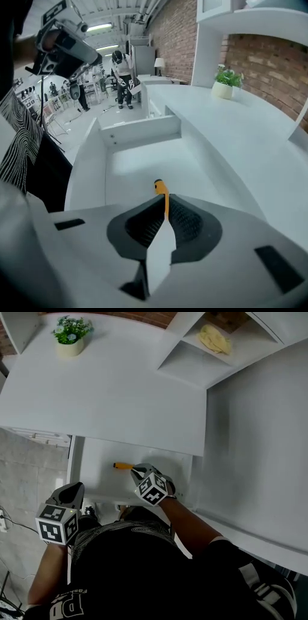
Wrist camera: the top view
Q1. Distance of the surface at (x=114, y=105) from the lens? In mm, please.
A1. That's 2431 millimetres.

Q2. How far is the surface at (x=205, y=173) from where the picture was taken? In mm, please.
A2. About 234 millimetres from the camera.

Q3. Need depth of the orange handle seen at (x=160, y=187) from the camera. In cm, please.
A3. That's 20.4 centimetres.

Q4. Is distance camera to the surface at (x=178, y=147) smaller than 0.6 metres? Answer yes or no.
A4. yes

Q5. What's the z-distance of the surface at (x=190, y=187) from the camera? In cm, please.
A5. About 22.2 centimetres from the camera.

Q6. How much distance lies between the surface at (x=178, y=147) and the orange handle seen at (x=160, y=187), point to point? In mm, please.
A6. approx 170 millimetres

